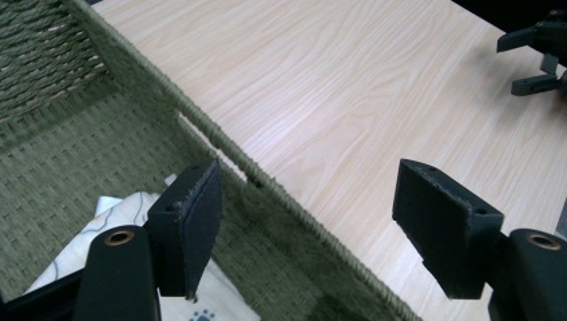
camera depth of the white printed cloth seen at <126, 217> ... 0.24 m
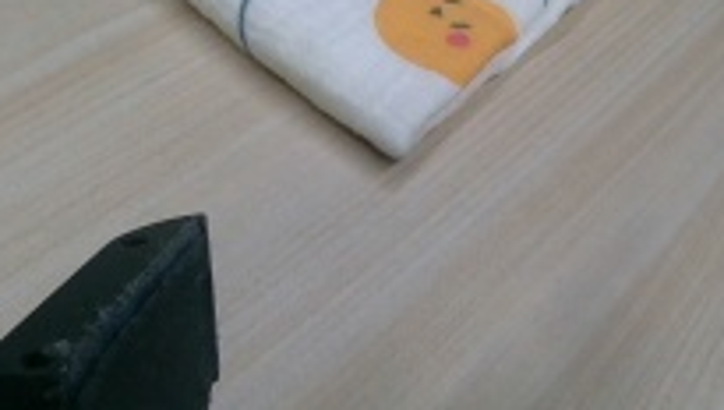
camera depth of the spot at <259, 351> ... 0.14 m
